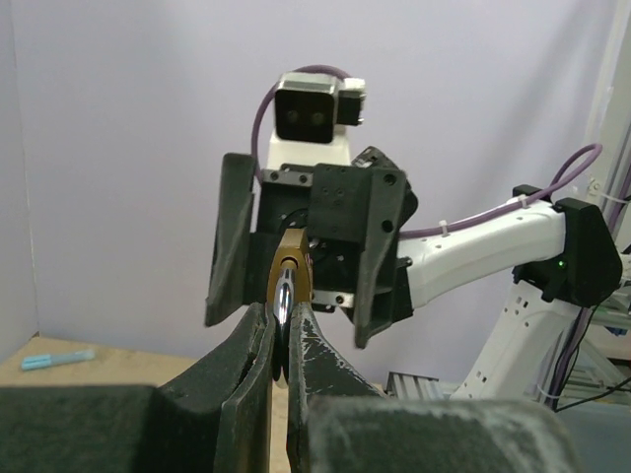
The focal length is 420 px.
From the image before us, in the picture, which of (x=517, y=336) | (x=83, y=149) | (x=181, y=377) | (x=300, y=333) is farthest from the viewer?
(x=83, y=149)

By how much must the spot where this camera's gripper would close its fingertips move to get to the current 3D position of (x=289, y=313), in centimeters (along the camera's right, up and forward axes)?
(0.3, 0.3, -1.7)

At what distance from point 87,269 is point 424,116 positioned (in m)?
0.704

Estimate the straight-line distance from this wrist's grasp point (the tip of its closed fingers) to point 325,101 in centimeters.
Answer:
17.2

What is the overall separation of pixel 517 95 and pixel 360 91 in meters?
0.581

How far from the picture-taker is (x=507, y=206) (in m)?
0.443

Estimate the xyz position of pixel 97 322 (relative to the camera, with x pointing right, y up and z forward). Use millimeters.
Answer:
(-449, -177, 855)

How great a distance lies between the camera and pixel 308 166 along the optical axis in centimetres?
29.7

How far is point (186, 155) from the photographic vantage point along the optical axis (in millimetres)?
755

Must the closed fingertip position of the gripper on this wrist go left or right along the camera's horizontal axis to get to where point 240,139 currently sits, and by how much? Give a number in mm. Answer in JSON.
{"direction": "left", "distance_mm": 122}

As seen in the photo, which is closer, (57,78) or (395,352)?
(57,78)

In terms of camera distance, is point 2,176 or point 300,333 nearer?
point 300,333

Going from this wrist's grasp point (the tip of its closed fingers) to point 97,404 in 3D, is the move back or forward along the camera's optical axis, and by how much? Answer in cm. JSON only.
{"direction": "back", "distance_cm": 11.5}

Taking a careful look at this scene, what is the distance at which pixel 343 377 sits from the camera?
81 millimetres

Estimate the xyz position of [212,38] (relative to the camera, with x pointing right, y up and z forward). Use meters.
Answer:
(-0.172, 0.330, 0.703)

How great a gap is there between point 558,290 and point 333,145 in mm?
311

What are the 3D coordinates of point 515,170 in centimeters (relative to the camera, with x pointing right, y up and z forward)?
(36.1, 11.8, 77.3)

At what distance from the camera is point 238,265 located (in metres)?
0.244

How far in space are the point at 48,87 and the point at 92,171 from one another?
160mm

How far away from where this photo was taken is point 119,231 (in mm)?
800

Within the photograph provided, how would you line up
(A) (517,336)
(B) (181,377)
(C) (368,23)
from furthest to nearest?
(C) (368,23)
(A) (517,336)
(B) (181,377)

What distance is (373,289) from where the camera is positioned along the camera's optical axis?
21.9 centimetres

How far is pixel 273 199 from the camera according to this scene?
29.9 centimetres

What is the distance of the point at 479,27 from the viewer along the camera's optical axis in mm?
711

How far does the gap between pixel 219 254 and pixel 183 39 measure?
0.607m

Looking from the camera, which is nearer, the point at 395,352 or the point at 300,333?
the point at 300,333

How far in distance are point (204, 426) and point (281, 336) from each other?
6.4cm
